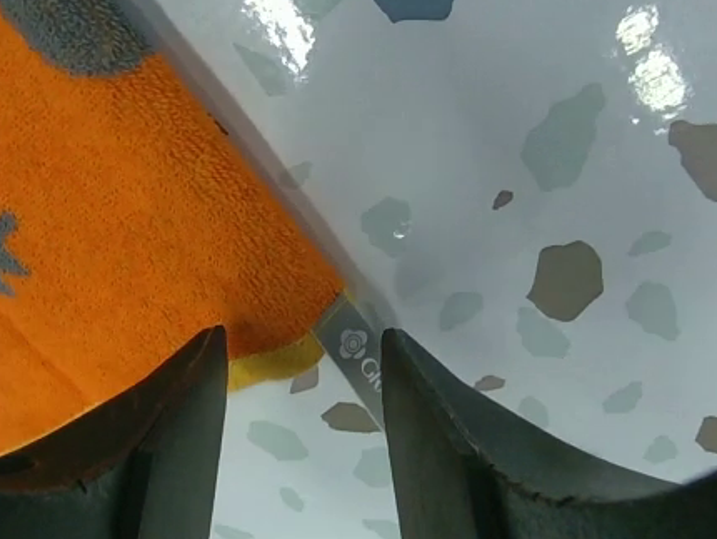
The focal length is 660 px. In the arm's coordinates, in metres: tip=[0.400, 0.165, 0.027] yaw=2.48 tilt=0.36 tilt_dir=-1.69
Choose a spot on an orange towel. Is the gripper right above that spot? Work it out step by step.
Orange towel: at (7, 217)
Going straight down, the gripper lands at: (311, 313)
Error right in the picture ~ -0.076 m
Error up in the picture ~ 0.018 m
Picture right, in the arm's axes = (cos(yaw), sin(yaw)) = (cos(2.48), sin(2.48)) = (-0.789, 0.614)
Picture up, in the arm's axes = (-sin(yaw), cos(yaw)) = (-0.614, -0.789)
Move = error right * picture right + error up * picture up = -0.076 * (-0.789, 0.614) + 0.018 * (-0.614, -0.789) = (0.049, -0.061) m
New position = tip + move = (0.400, 0.165) + (0.049, -0.061) = (0.449, 0.104) m
Length of the move = sqrt(0.049**2 + (-0.061)**2) = 0.078 m
Lined up (within 0.02 m)? 0.078 >= 0.02, so no
